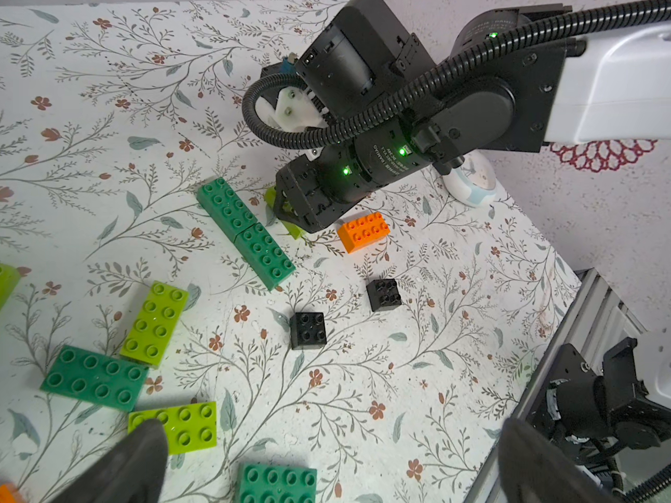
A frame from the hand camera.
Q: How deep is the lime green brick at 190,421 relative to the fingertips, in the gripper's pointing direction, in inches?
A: 4.9 inches
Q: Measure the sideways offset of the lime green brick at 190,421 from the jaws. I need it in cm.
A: left 11.8 centimetres
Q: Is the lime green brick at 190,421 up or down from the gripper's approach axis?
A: down
